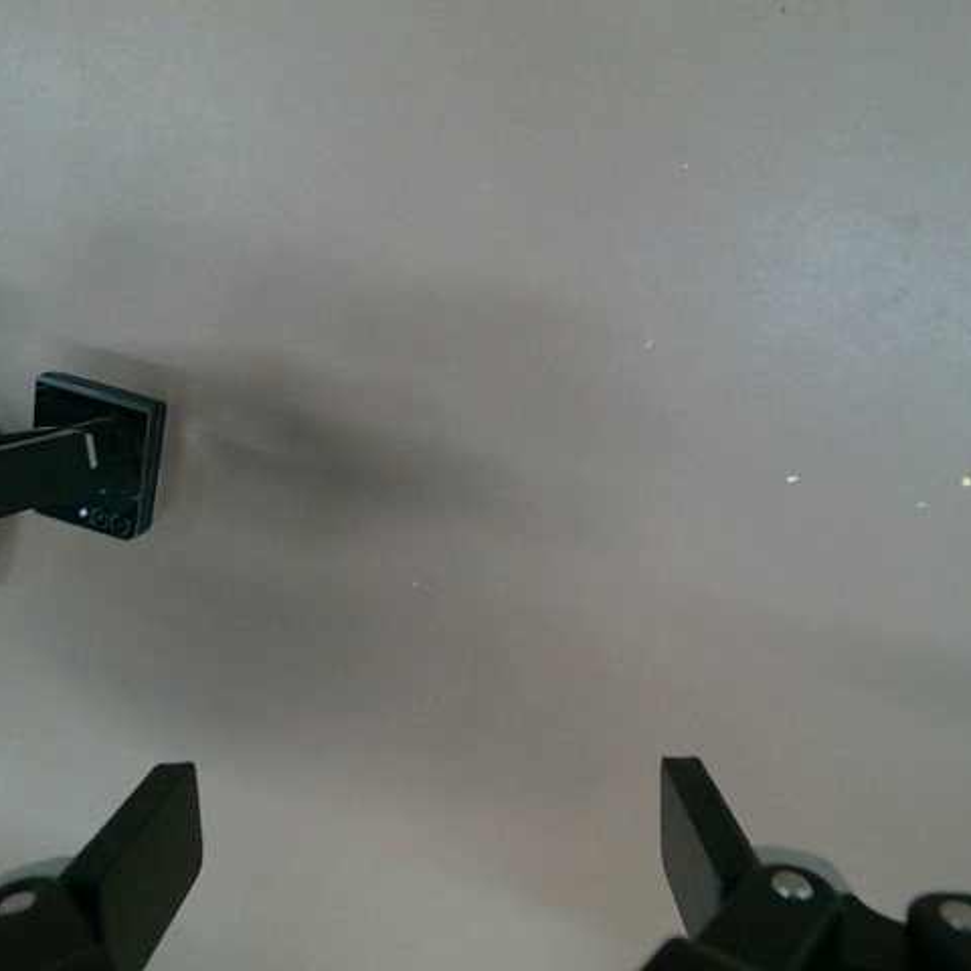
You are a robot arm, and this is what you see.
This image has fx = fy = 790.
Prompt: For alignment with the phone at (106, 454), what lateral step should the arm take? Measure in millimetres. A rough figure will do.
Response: left by 196 millimeters

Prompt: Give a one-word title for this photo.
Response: Gripper

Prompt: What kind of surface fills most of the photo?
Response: It is a plain, smooth grey surface with a few tiny specks on it.

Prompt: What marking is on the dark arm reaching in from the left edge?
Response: A short pale stripe

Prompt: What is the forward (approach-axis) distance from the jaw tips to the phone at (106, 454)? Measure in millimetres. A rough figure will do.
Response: roughly 279 millimeters

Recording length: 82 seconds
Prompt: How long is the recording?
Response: 82 seconds

